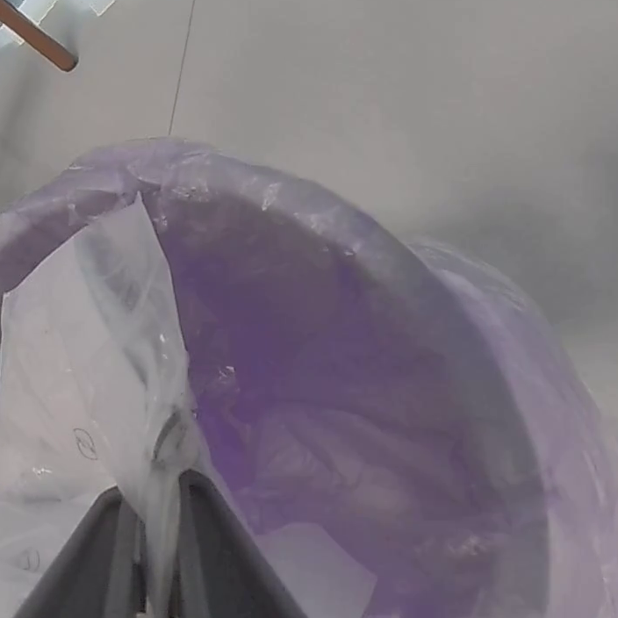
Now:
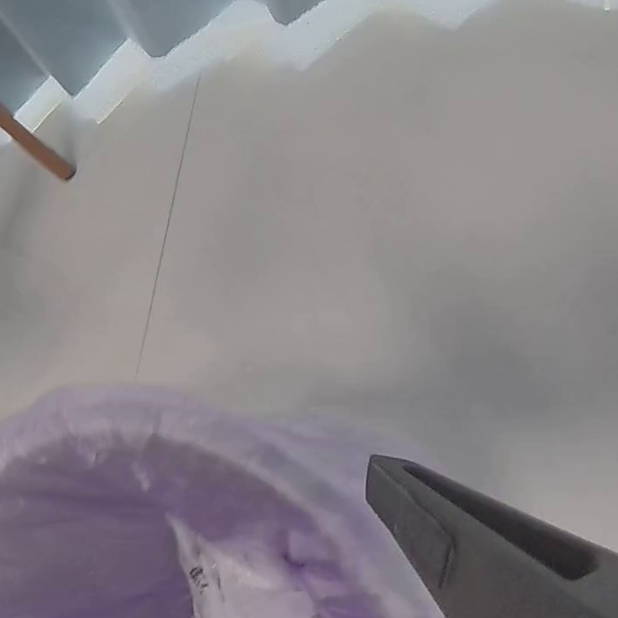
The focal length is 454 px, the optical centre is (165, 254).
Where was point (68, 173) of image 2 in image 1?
[69, 64]
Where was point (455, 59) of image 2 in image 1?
out of view
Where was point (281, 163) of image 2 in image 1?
[291, 34]
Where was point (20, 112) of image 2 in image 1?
[19, 6]
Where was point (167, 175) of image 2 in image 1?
[172, 55]
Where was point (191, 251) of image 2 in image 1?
[200, 126]
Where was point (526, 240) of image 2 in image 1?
[550, 101]
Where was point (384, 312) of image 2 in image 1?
[404, 173]
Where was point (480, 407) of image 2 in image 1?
[508, 268]
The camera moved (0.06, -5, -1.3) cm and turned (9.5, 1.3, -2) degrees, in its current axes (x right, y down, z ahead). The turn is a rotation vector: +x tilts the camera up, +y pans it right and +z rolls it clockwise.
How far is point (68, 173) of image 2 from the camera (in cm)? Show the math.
Same point in image 1: (69, 64)
Lens distortion: too large to triangulate
Estimated depth ~ 67.2 cm
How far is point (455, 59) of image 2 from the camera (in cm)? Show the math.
Same point in image 1: out of view, so can't triangulate
Estimated depth ~ 43.8 cm
